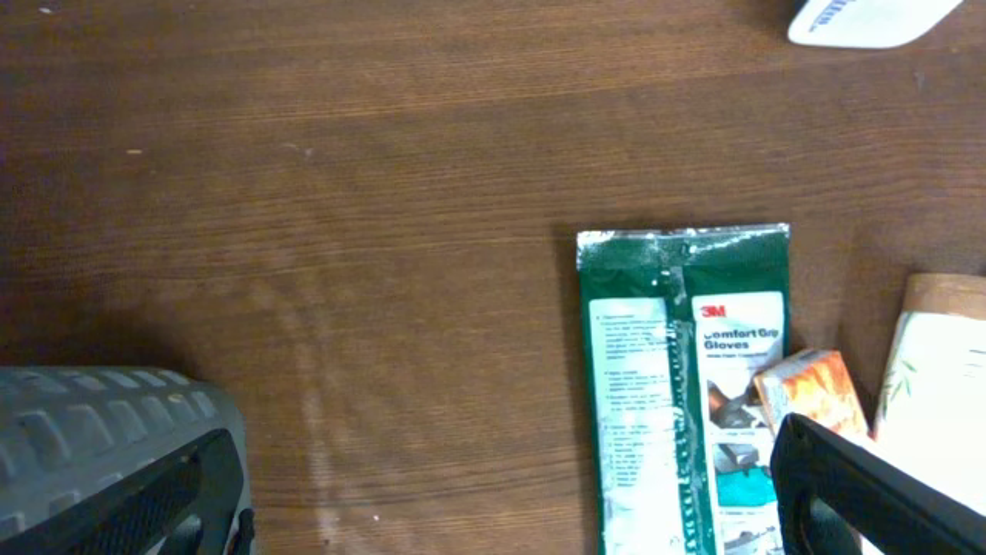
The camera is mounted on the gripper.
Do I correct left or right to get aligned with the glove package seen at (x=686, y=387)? right
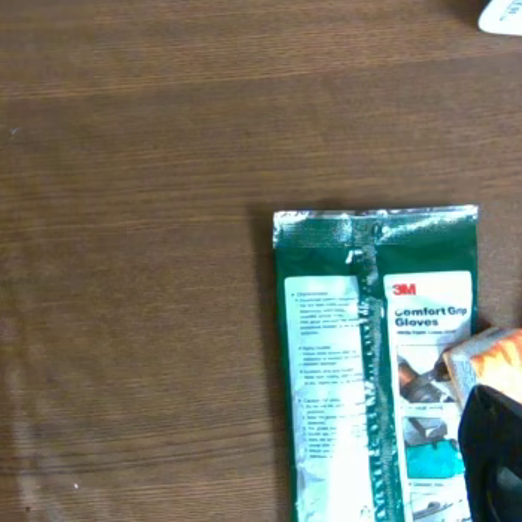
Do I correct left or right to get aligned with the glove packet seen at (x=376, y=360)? right
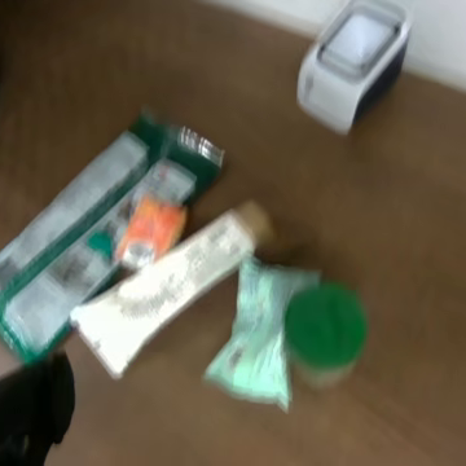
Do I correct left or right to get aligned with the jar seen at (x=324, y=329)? right
